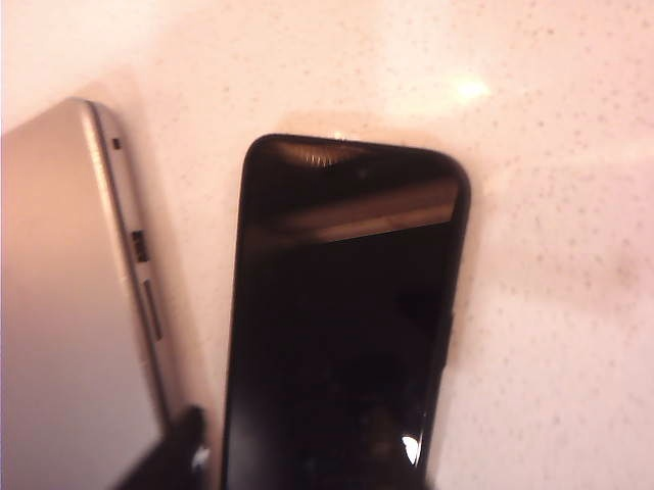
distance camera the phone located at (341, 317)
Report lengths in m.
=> 0.154
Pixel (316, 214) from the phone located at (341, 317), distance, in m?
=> 0.035
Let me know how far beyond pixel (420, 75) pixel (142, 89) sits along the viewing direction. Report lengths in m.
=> 0.054
